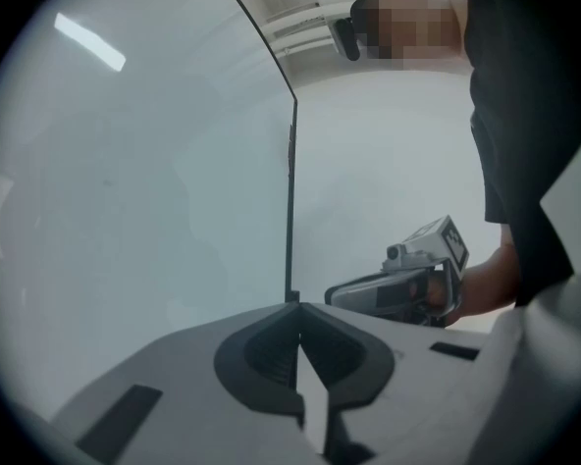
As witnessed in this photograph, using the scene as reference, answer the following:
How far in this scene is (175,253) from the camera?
0.102 m

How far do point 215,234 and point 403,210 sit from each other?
65.1cm

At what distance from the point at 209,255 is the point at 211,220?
34 millimetres

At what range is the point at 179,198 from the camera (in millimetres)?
106

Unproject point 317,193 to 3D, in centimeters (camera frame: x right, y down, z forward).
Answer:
(12.7, -18.5, 68.0)

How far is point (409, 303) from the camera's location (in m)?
0.123

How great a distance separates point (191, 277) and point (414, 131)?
100.9cm

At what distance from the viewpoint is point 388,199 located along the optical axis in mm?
538

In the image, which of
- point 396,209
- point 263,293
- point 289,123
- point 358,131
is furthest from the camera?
point 358,131

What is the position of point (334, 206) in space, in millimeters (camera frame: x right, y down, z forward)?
(193, -116, 632)

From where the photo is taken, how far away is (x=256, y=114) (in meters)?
0.209

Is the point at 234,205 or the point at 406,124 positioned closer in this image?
the point at 234,205

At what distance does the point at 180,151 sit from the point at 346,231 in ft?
1.930

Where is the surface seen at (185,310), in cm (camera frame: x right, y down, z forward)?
(-8.8, 6.5, 10.2)

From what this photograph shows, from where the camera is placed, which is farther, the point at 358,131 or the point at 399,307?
the point at 358,131

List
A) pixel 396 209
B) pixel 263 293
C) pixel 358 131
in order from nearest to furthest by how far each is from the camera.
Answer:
1. pixel 263 293
2. pixel 396 209
3. pixel 358 131

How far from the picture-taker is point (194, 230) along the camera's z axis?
0.120 meters

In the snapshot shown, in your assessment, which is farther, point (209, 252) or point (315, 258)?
point (315, 258)

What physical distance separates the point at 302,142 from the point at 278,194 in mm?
711

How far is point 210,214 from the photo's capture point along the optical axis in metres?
0.137

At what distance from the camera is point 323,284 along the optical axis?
0.580 m

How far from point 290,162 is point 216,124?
215 mm

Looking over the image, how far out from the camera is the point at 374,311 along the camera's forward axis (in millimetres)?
124
